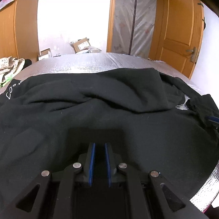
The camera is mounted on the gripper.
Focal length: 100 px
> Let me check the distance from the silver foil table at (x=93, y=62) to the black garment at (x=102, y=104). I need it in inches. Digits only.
10.8
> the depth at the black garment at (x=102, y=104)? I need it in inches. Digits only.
6.4
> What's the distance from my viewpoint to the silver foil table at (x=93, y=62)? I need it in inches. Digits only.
14.5
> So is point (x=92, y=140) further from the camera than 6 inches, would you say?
no
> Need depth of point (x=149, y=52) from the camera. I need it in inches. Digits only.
61.9
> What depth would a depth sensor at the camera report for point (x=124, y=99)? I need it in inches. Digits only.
6.3
